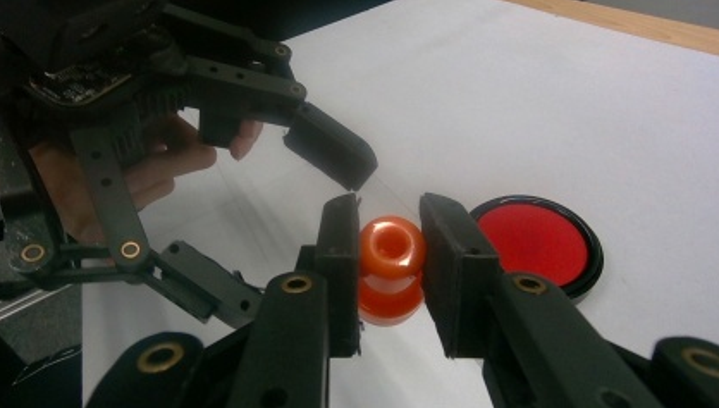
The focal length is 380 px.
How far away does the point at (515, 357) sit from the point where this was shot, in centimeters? 6.3 cm.
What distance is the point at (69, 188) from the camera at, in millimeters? 121 mm.
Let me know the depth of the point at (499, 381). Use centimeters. 6.8 cm.
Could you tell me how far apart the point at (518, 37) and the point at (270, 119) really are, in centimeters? 32.9 cm.
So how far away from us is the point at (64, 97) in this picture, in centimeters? 11.0 cm.
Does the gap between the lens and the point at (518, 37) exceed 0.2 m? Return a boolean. True
